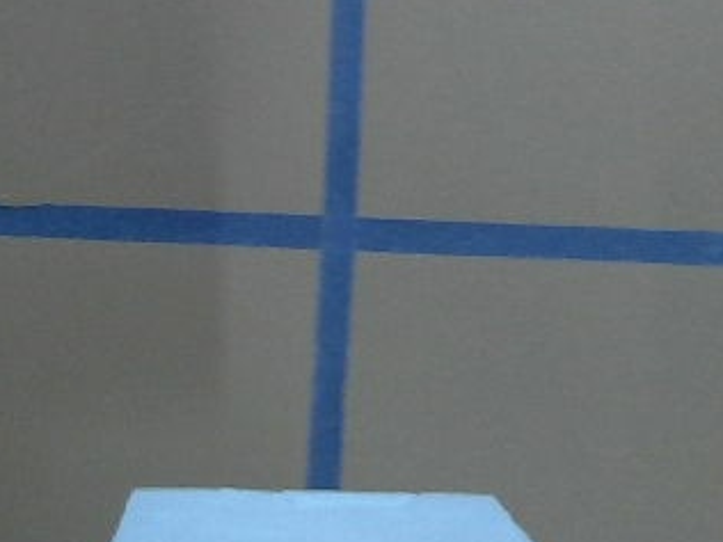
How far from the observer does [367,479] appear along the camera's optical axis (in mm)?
309

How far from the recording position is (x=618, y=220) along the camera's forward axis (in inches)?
12.41

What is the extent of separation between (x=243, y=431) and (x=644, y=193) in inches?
5.28

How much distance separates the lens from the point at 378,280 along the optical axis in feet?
1.01

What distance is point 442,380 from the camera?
1.019ft

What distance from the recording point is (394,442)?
309mm

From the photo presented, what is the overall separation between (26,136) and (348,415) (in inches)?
4.84

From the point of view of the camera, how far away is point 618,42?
1.032 feet

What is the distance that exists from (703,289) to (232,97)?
146mm

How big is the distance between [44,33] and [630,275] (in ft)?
0.60

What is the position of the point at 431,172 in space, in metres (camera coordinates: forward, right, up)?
(0.309, 0.020, 0.029)

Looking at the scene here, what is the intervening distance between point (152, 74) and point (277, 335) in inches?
3.31

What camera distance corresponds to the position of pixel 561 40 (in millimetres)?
313

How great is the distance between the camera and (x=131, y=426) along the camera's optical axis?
30.1 cm

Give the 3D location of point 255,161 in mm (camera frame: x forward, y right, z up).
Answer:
(304, -31, 32)

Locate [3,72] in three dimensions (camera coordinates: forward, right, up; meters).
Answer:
(0.295, -0.104, 0.058)

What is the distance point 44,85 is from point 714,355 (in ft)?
0.68

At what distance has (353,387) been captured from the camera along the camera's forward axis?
30.8 centimetres
